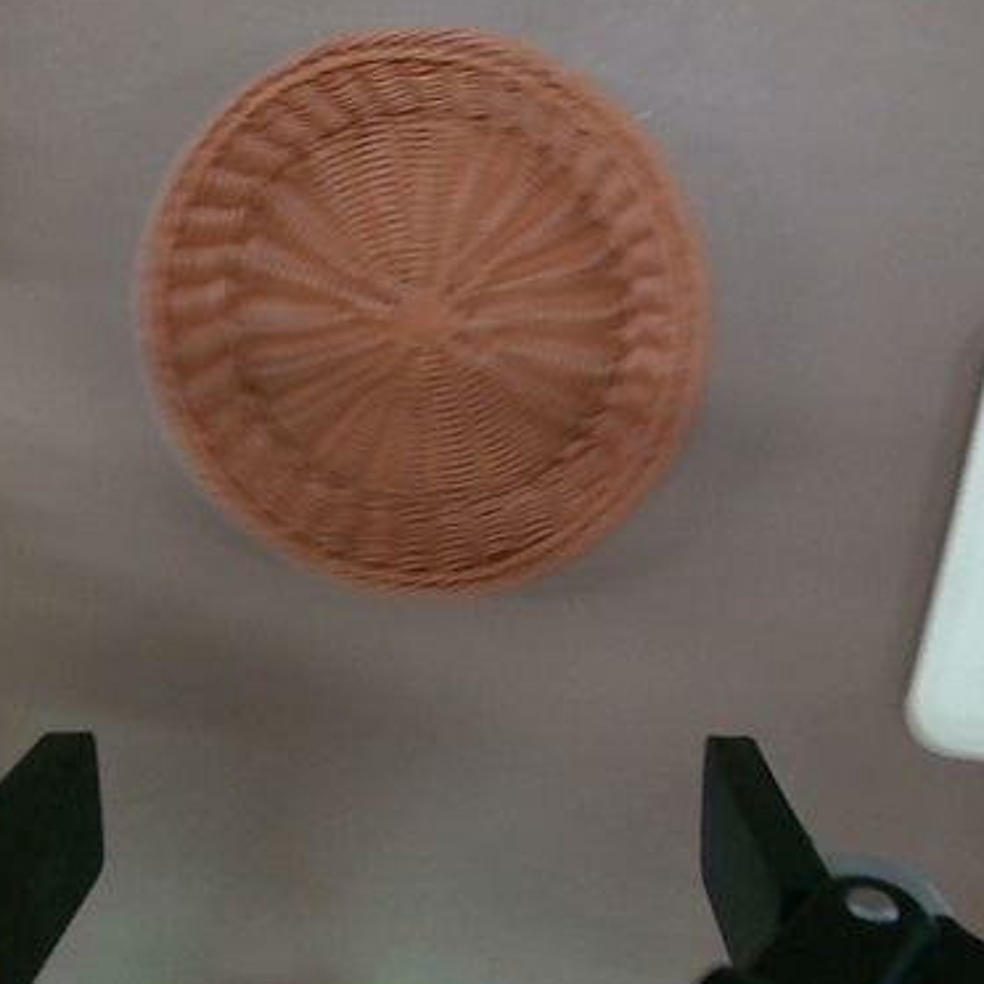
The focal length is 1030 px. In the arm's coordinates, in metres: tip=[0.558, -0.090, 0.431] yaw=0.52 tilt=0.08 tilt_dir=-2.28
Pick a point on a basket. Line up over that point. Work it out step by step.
Basket: pixel (421, 289)
Spot straight below the gripper: (517, 371)
Offset right in the image ≈ -0.052 m
Offset up in the image ≈ 0.046 m
Image right, in the arm's axes = (cos(yaw), sin(yaw)) = (cos(0.52), sin(0.52)) = (0.868, 0.497)
Image up, in the arm's axes = (-sin(yaw), cos(yaw)) = (-0.497, 0.868)
Move = offset right · image right + offset up · image up = -0.052 · (0.868, 0.497) + 0.046 · (-0.497, 0.868) = (-0.068, 0.014) m
Goal = tip + move = (0.558, -0.090) + (-0.068, 0.014) = (0.490, -0.076) m
Length of the move = √((-0.068)² + 0.014²) = 0.069 m
Lined up to begin with (within 0.02 m)? 0.069 ≥ 0.02, so no
